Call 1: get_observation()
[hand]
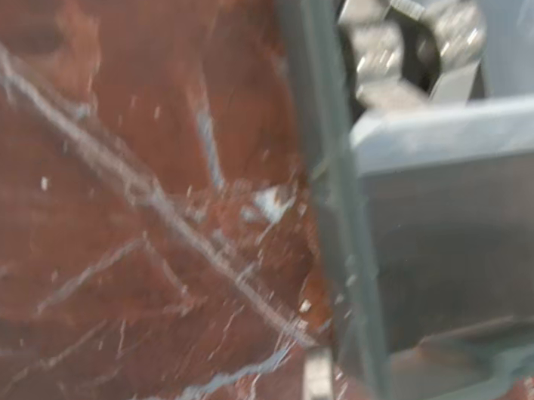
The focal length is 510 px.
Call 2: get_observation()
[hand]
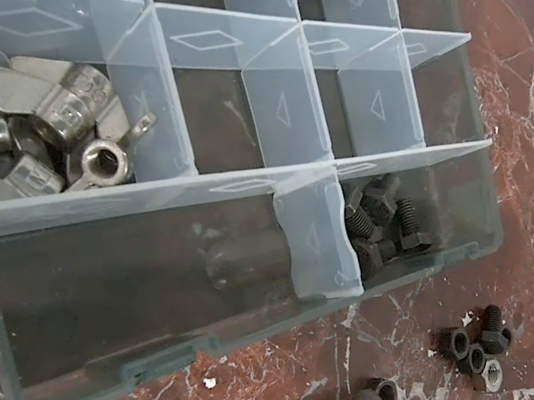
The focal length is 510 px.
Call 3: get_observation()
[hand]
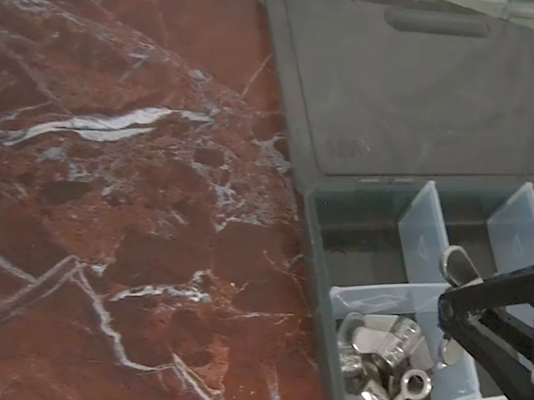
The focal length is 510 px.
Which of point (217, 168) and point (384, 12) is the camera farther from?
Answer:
Point (384, 12)
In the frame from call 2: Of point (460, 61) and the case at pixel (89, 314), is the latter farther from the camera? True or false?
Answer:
False
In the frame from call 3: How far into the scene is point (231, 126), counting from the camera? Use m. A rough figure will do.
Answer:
0.37 m
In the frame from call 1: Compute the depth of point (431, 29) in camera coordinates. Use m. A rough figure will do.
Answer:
0.17 m
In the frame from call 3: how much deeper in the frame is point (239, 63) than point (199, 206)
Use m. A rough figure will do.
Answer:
0.06 m
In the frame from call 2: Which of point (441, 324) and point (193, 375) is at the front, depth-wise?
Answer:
Point (193, 375)
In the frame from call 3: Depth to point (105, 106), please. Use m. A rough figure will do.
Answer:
0.37 m
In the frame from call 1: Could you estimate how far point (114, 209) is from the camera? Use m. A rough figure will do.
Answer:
0.16 m
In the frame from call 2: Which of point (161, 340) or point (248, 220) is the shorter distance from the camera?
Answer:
Point (161, 340)
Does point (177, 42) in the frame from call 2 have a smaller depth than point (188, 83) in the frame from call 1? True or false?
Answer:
False
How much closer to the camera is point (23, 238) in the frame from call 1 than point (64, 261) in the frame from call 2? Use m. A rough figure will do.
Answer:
0.07 m
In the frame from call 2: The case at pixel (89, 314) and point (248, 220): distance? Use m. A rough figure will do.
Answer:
0.09 m
